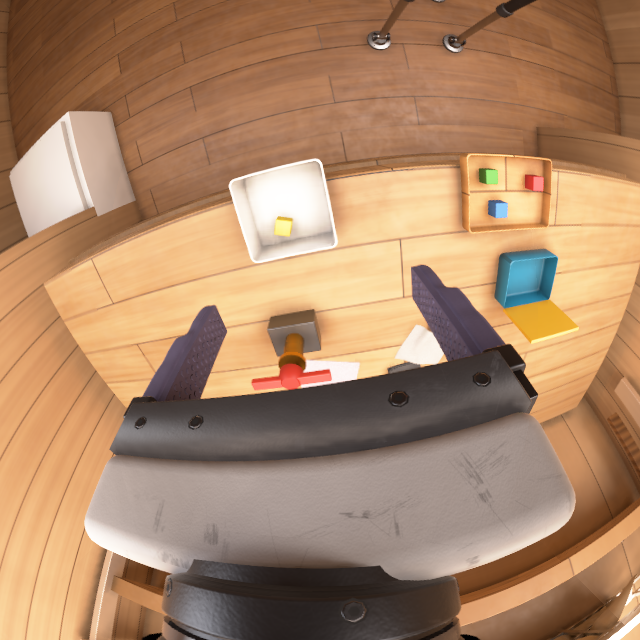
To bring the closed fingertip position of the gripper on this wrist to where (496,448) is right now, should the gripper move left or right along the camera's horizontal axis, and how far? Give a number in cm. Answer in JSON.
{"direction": "right", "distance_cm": 3.7}

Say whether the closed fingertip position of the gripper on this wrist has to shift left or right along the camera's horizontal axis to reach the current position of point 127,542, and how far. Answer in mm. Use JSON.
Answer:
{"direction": "left", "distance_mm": 37}

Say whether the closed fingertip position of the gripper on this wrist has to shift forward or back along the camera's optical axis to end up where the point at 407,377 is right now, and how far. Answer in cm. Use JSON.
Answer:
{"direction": "back", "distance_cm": 8.9}

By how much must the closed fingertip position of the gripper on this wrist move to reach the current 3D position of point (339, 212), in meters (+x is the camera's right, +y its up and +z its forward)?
(0.036, 0.165, 0.279)

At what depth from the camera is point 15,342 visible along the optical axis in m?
0.432

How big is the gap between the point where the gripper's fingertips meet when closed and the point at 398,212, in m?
0.352

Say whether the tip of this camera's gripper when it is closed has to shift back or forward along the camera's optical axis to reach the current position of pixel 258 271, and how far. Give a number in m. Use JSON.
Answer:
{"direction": "forward", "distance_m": 0.337}

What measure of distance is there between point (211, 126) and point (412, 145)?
0.849m

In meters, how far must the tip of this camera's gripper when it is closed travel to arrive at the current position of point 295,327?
0.354

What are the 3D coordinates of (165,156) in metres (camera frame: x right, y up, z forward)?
(-0.689, 0.730, 0.954)

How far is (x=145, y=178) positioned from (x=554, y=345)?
1719mm

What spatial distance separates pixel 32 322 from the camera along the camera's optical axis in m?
0.503

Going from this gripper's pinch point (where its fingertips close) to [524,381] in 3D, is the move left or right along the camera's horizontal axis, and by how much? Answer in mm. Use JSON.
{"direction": "right", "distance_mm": 65}

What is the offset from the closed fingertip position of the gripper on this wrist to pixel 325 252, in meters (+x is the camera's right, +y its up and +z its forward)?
(0.013, 0.106, 0.319)

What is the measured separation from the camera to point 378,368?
0.628m

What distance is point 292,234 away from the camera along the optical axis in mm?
449

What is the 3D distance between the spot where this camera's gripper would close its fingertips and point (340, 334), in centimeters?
42.3

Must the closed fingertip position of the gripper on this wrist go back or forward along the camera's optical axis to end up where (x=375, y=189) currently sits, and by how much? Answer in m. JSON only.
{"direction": "forward", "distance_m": 0.256}

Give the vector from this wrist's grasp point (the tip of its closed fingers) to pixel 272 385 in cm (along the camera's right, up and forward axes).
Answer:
(-7.2, -11.6, 28.1)

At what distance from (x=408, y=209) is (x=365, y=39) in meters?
0.980
